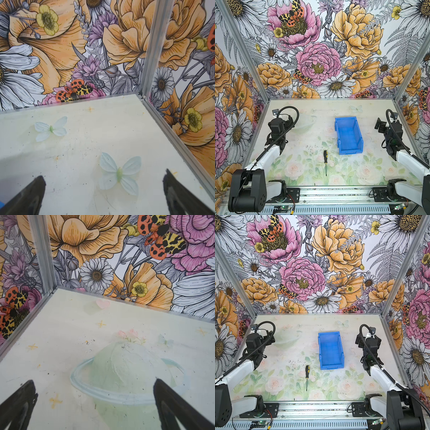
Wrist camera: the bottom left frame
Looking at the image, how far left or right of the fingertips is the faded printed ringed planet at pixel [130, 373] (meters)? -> Measured left/right from the fingertips, the faded printed ringed planet at pixel [130, 373] sits 0.083 meters to the right.
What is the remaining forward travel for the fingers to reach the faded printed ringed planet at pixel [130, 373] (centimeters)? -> Only counting the approach direction, the faded printed ringed planet at pixel [130, 373] is forward of the fingertip plane by 13.8 centimeters.
